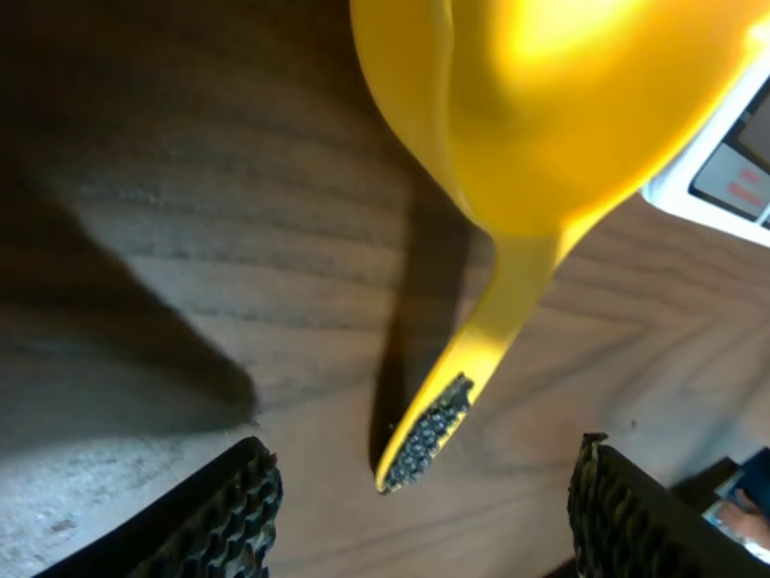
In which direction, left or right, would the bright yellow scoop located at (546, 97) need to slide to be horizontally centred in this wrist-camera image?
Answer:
left
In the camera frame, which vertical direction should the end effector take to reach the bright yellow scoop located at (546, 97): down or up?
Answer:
up
